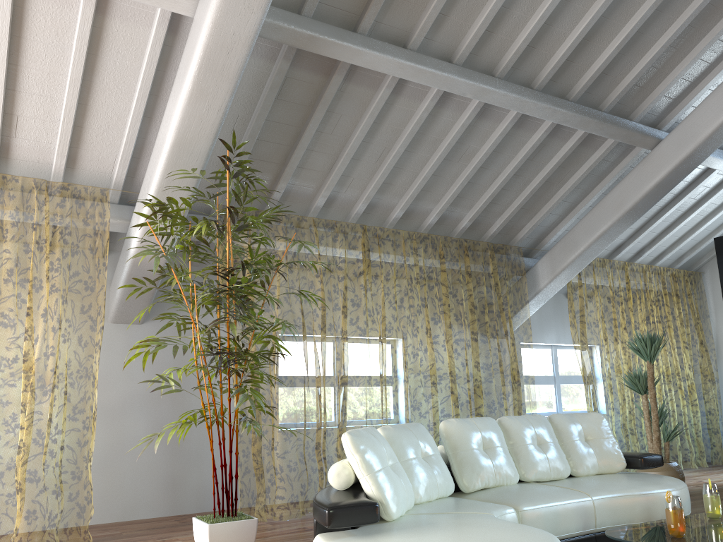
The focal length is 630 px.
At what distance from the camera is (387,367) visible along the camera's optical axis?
35.5 feet

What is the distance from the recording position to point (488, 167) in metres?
5.97

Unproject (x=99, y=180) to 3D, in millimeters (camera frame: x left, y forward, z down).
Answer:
(2048, 4889, -708)

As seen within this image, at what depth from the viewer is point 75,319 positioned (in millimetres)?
10707

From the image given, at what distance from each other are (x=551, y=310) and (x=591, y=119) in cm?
348

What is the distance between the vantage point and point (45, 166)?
4.65 m

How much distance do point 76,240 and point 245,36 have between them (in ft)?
28.5

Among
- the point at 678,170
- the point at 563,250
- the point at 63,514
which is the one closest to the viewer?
the point at 678,170

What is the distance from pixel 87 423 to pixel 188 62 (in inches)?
316

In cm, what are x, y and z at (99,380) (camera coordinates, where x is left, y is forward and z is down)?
(222, 532, 93)

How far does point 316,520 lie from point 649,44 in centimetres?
470

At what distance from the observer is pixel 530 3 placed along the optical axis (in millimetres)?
4595

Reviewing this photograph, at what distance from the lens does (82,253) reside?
1098 centimetres

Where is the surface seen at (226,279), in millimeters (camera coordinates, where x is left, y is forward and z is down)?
(812, 3759, 49)

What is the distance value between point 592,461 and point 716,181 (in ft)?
15.0

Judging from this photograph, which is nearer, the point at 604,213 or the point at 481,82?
the point at 481,82

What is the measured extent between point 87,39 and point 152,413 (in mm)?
3123

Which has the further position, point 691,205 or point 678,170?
point 691,205

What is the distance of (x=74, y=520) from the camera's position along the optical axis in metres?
9.90

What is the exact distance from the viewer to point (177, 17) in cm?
400

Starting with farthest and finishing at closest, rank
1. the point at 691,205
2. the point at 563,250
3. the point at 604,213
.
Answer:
the point at 691,205, the point at 563,250, the point at 604,213

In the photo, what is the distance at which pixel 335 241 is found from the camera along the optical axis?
11.1 metres

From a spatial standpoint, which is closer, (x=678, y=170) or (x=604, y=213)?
(x=678, y=170)
